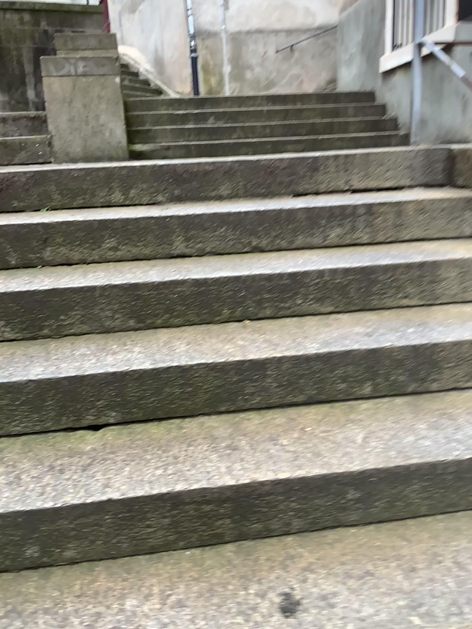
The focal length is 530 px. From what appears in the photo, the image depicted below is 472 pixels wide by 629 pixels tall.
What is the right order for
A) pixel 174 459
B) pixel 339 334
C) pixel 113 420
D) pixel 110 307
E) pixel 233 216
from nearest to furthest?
pixel 174 459 < pixel 113 420 < pixel 339 334 < pixel 110 307 < pixel 233 216

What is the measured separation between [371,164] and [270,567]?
1.75m

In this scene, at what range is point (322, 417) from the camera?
145cm

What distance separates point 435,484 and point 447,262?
0.81m

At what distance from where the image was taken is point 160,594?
1.10 meters

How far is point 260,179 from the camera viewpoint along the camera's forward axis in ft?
7.43

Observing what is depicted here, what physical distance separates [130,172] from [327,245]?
2.85 feet

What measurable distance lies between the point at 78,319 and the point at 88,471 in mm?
582

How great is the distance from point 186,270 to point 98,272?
295mm

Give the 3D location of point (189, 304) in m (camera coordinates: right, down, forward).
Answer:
(-0.15, -0.01, 1.73)

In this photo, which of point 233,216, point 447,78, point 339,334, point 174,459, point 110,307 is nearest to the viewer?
point 174,459

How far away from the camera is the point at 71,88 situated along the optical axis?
3.40 meters

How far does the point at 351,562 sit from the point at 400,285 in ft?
3.12

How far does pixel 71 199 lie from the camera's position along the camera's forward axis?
2158 millimetres

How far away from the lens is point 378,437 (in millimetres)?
1333

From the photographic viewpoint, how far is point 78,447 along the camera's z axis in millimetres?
1364

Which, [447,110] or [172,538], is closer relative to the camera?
[172,538]

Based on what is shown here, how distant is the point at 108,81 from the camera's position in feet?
11.4

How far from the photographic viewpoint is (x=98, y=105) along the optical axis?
3.48m

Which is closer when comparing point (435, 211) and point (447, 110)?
point (435, 211)

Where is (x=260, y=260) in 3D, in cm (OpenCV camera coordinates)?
(9, -16, 181)

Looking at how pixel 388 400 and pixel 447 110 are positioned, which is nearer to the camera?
pixel 388 400

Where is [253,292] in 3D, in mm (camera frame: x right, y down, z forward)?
(60, -50, 1741)
